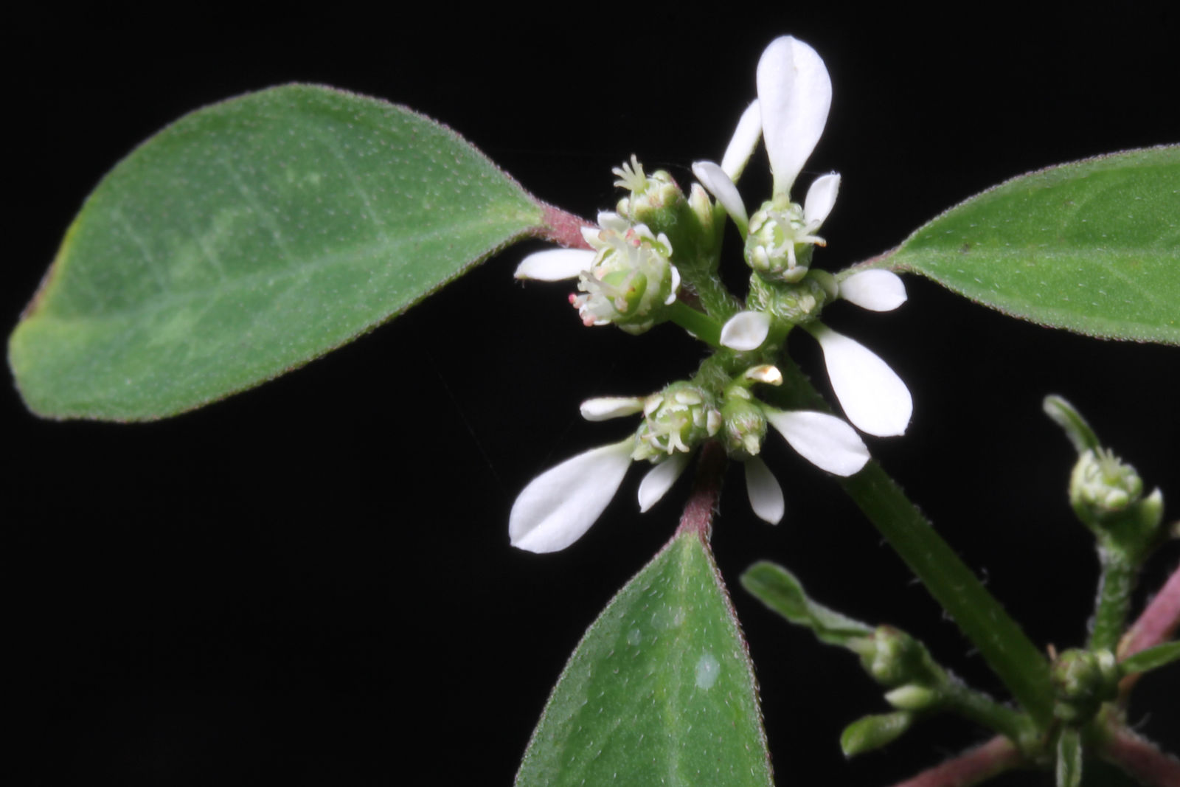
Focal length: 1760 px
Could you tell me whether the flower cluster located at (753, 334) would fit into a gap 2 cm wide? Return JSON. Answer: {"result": true}
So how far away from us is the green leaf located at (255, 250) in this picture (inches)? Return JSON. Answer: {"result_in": 1.7}
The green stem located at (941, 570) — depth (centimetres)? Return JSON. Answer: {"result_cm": 3.9}
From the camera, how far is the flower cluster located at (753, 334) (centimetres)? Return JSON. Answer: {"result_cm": 3.6}
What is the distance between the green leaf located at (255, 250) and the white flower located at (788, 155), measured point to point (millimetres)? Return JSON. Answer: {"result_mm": 13}
